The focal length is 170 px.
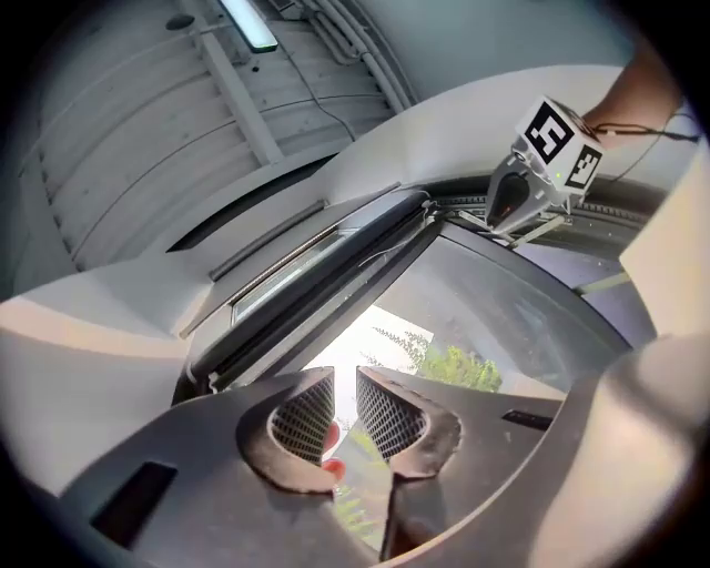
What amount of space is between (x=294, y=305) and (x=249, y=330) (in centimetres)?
8.5

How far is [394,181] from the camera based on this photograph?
52.5 cm

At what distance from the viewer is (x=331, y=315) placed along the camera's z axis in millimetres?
292

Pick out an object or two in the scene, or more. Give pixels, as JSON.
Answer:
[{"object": "ceiling light", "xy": [254, 24]}]

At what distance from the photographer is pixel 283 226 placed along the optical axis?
80.1 centimetres

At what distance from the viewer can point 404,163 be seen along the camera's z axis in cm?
45.0

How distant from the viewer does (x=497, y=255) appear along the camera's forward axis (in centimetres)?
35.5

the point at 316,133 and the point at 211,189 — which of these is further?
the point at 316,133

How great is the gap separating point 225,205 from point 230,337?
86.2 centimetres

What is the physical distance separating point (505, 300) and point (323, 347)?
41.0 centimetres

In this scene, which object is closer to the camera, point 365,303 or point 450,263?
point 365,303

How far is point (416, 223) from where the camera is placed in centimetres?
38.7

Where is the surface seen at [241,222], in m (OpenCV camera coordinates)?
(-0.548, -0.309, 0.707)

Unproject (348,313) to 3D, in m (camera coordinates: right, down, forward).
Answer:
(-0.007, 0.053, 0.309)

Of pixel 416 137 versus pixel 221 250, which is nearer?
pixel 416 137

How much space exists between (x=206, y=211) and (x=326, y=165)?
0.67 metres

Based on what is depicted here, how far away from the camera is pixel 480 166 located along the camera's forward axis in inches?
11.86

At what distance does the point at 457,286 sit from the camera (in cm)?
35.8
